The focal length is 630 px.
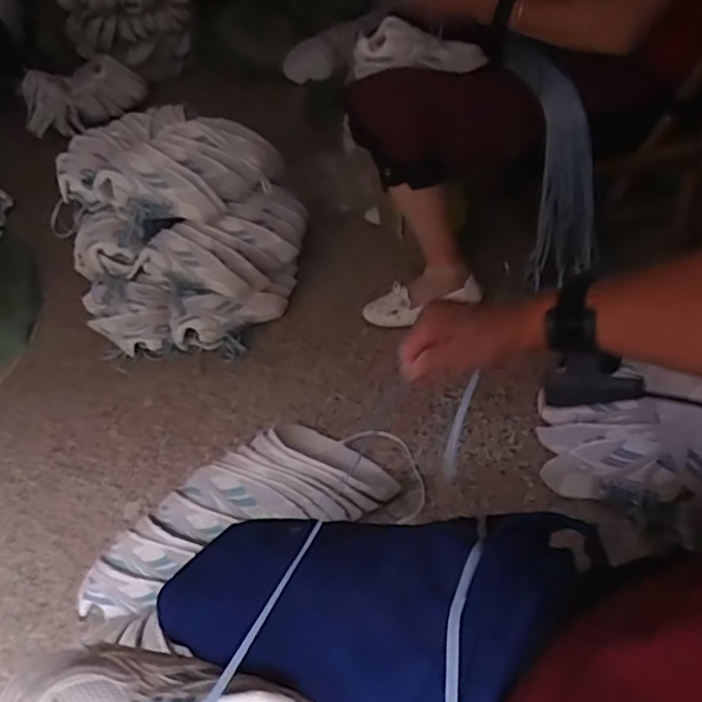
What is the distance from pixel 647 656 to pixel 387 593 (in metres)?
0.199

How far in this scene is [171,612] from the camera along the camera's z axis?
0.488 meters

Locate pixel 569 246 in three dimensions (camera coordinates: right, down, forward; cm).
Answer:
(41.9, -20.1, 121.3)

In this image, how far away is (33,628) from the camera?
3.183ft

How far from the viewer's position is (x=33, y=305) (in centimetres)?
166.4

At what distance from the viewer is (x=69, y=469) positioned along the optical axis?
47.07 inches

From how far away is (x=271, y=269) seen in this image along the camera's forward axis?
4.466 feet

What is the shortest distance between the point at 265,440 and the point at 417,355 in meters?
0.513

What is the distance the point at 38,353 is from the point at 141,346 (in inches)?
12.57

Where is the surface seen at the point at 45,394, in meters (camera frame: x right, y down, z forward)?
(-0.669, 0.094, 1.385)

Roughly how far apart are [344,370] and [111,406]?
485 mm

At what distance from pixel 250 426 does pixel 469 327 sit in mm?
771

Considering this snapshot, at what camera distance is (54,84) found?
241.7 cm

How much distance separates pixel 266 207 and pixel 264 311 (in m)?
0.228

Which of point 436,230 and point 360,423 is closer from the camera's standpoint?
point 360,423

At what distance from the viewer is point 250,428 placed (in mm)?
1194

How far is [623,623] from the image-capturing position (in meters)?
0.312

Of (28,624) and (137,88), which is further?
(137,88)

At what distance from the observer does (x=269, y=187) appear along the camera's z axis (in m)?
1.382

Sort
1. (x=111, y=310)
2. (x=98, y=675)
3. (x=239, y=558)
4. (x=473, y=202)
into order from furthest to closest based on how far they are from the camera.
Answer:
(x=111, y=310) > (x=473, y=202) > (x=239, y=558) > (x=98, y=675)

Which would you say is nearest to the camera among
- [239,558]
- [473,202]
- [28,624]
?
[239,558]

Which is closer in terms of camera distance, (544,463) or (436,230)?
(544,463)

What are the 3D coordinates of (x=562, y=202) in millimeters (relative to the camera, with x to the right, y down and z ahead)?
(389, -273, 1163)
